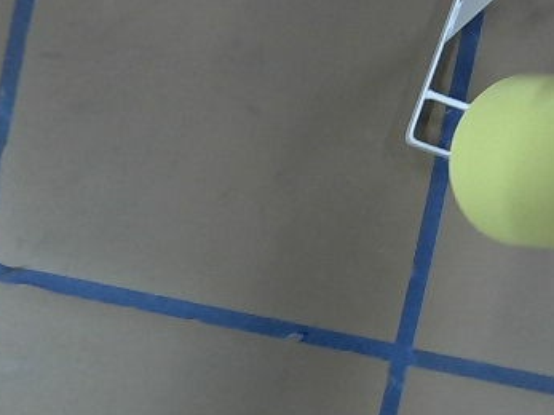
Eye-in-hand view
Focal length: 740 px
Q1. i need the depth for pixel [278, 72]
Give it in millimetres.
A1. roughly 403 millimetres

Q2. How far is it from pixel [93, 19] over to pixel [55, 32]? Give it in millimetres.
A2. roughly 22 millimetres

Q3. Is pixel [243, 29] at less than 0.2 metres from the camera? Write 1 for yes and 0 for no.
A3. 0

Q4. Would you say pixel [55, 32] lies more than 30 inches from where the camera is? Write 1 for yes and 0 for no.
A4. 0

